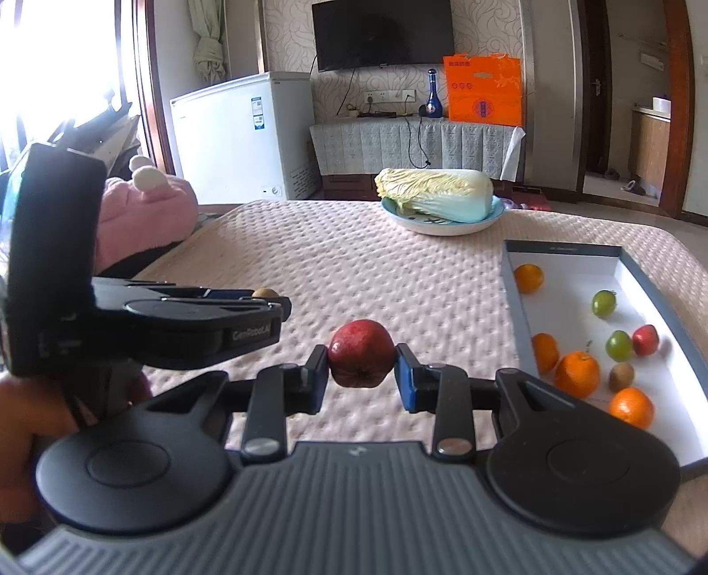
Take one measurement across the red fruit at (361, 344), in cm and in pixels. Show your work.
Actual size ≈ 2.8 cm
Endpoints: (361, 319), (361, 387)
Size in the image = 387 - 319 = 68 px
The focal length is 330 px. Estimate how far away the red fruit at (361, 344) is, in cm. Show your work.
Distance from the camera = focal length · actual size / size in the image = 330 · 2.8 / 68 = 13.6 cm
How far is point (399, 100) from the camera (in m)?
1.965
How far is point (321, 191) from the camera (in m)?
2.243
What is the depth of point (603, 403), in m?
0.193
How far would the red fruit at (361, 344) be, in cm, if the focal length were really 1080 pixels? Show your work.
Distance from the camera = focal length · actual size / size in the image = 1080 · 2.8 / 68 = 44.5 cm
